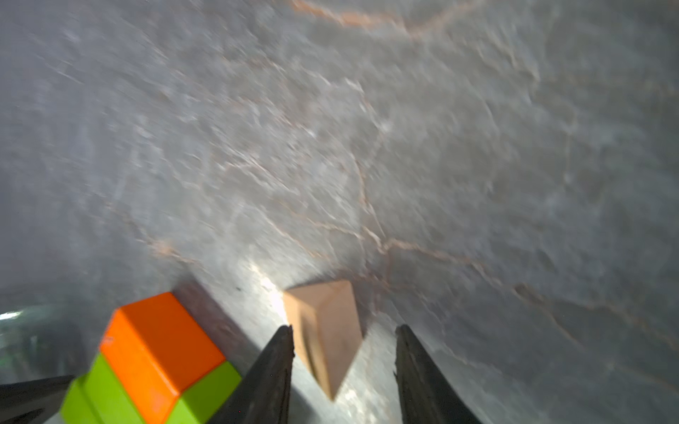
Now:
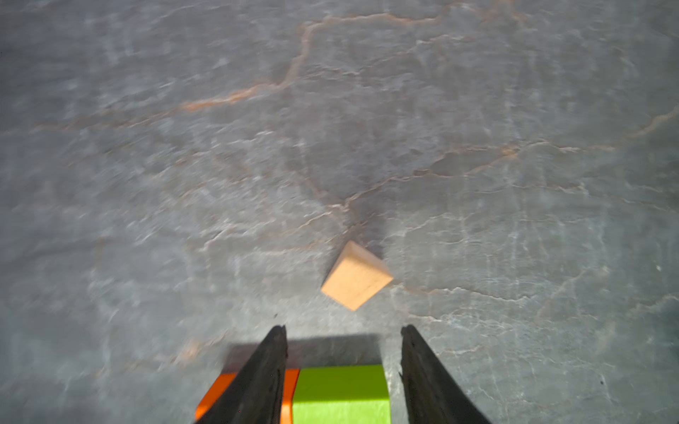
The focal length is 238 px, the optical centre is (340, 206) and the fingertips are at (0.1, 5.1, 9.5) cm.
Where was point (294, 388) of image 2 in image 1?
[201, 376]
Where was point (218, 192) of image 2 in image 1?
[266, 120]
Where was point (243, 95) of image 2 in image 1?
[359, 22]
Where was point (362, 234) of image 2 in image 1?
[380, 297]
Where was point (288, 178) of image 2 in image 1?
[343, 159]
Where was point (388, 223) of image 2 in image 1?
[423, 315]
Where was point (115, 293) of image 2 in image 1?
[147, 150]
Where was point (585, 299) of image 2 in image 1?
out of view
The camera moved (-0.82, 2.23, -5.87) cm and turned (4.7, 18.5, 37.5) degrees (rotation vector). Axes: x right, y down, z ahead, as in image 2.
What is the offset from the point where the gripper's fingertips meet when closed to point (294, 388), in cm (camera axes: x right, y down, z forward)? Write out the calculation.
In image 1: (201, 376)
Lens distortion: small
Corrected for the turn = (201, 376) rotated by (-4.7, -18.5, -37.5) degrees = (258, 537)
Disparity in y = 537 - 388 = 149 px
Pixels from centre = 537 - 206 = 331 px
Depth = (focal length * move down - pixels from centre * move ahead) / disparity = (238 * 2.23 - 331 * (-5.87)) / 149 = (530.74 - (-1942.97)) / 149 = 2473.71 / 149 = 16.6 cm
Right of the camera ≈ -3.2 cm
Down from the camera ≈ 11.8 cm
Offset = (right, down, depth) - fingertips = (-3.2, 11.8, 16.6) - (0.1, 5.1, 9.5) = (-3.3, 6.7, 7.1) cm
If I closed now, would that point be between the fingertips? no
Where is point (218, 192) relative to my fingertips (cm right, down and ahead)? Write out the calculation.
In image 1: (266, 120)
Lens distortion: small
Corrected for the turn = (266, 120) rotated by (-4.7, -18.5, -37.5) degrees = (135, 226)
Disparity in x = 135 - 218 = -83 px
Pixels from centre = 135 - 340 = -205 px
Depth = (focal length * move right - pixels from centre * move ahead) / disparity = (238 * (-0.82) - (-205) * (-5.87)) / (-83) = (-195.16 - 1203.35) / (-83) = -1398.51 / (-83) = 16.8 cm
Right of the camera = (x - centre x) * depth / focal length = (218 - 340) * 16.8 / 238 = -8.6 cm
Down from the camera = (y - centre y) * depth / focal length = (192 - 206) * 16.8 / 238 = -1.0 cm
Offset = (right, down, depth) - fingertips = (-8.6, -1.0, 16.8) - (0.1, 5.1, 9.5) = (-8.7, -6.1, 7.3) cm
If I closed now, would that point be between the fingertips? no
